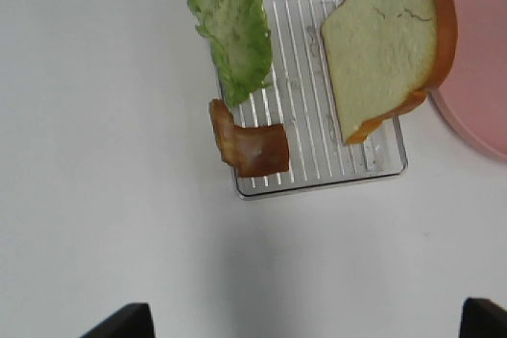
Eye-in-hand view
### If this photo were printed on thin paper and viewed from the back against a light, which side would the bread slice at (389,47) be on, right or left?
Left

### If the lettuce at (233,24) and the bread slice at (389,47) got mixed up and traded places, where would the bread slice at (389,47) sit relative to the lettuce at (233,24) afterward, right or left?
Left

